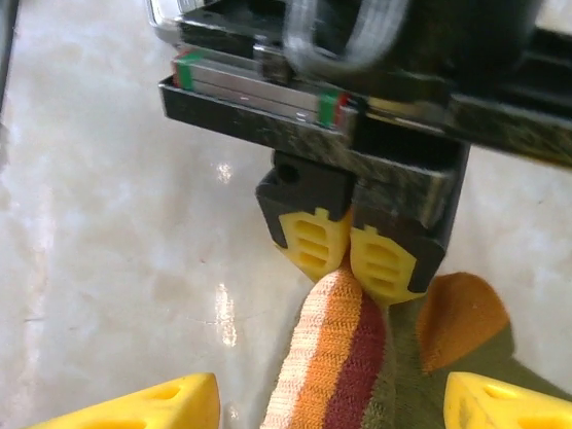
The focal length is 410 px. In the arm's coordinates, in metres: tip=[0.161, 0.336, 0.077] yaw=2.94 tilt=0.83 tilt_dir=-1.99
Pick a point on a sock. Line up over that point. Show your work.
Sock: at (327, 424)
Where the gripper would land: (305, 393)
Offset right in the image ≈ 0.007 m
Offset up in the image ≈ -0.009 m
Image right, in the arm's axes = (cos(yaw), sin(yaw)) = (cos(2.94), sin(2.94)) = (-0.980, 0.200)
Image up, in the arm's axes = (-sin(yaw), cos(yaw)) = (-0.200, -0.980)
Move = offset right * image right + offset up * image up = 0.007 * (-0.980, 0.200) + (-0.009) * (-0.200, -0.980) = (-0.005, 0.010) m
Target = tip + move = (0.161, 0.336) + (-0.005, 0.010) = (0.156, 0.346) m
Distance to move = sqrt((-0.005)^2 + 0.010^2) = 0.011 m
Already lined up (within 0.02 m)? 0.011 < 0.02, so yes
